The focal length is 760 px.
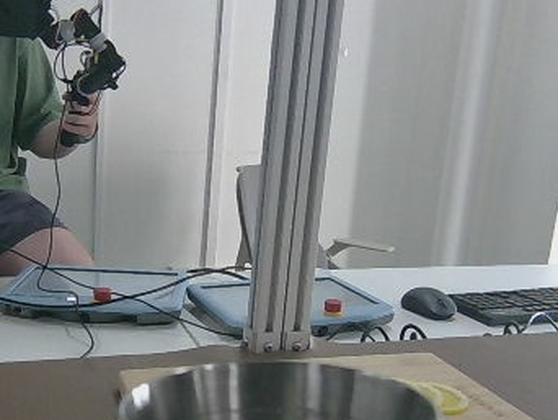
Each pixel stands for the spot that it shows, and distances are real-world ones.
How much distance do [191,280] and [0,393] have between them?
72.0cm

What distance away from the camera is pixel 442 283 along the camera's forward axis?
159.2cm

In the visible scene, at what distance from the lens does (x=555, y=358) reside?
871 millimetres

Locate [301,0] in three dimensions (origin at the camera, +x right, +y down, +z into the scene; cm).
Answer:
(2.0, -19.6, 73.4)

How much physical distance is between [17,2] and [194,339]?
61.1 cm

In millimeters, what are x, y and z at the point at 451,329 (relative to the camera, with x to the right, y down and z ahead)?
(287, 201, 1294)

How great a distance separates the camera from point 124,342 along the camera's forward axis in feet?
3.556

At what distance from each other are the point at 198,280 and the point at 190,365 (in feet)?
2.112

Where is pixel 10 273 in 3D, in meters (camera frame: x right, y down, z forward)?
(-0.545, 0.128, 1.498)

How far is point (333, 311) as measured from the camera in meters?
1.210

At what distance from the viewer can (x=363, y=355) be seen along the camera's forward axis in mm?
810

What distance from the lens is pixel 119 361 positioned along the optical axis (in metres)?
0.740

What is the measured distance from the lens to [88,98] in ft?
4.618

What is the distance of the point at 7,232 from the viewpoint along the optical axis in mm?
1512

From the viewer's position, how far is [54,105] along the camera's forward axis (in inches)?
68.00
